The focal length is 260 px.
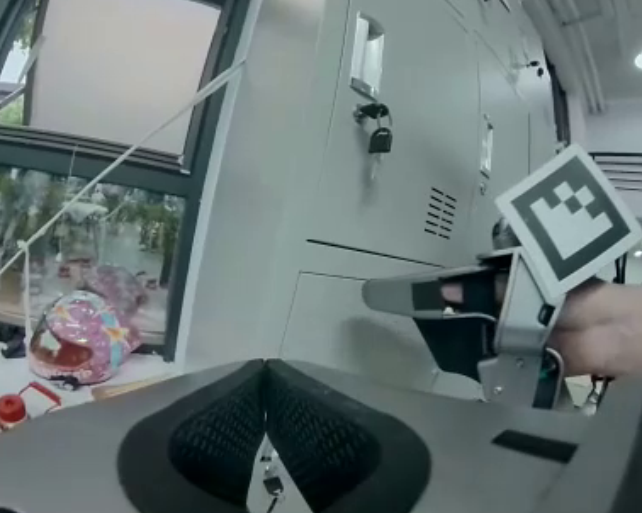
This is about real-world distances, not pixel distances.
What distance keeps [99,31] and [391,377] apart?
1423 mm

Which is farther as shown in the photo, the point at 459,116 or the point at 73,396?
the point at 73,396

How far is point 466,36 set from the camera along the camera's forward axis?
372mm

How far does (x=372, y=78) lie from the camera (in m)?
0.260

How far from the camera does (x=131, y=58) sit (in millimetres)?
640

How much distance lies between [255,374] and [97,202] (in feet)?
3.452

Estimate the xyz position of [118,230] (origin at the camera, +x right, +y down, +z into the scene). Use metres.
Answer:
(-0.781, -0.094, 0.796)

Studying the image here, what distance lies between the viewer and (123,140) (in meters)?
0.692

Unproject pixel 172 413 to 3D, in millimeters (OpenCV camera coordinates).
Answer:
(-40, 47, 60)

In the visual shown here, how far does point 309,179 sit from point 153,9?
1.192 meters

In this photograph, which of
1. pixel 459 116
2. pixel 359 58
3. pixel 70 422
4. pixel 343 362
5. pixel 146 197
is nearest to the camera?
pixel 70 422

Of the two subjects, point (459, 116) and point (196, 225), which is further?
point (196, 225)

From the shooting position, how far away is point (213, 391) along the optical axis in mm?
77

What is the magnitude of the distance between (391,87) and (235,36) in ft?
2.935

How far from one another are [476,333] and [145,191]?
102.8 centimetres

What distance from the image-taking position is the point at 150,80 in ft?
2.288

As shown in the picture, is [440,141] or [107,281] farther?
[107,281]

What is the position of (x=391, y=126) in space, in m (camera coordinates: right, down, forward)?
(0.088, -0.152, 0.287)

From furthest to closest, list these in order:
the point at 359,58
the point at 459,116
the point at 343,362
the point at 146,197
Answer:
the point at 146,197
the point at 459,116
the point at 343,362
the point at 359,58

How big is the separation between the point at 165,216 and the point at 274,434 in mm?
987

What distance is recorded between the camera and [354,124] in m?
0.256

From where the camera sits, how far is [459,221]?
0.401 meters

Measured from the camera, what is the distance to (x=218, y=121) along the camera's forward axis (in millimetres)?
790
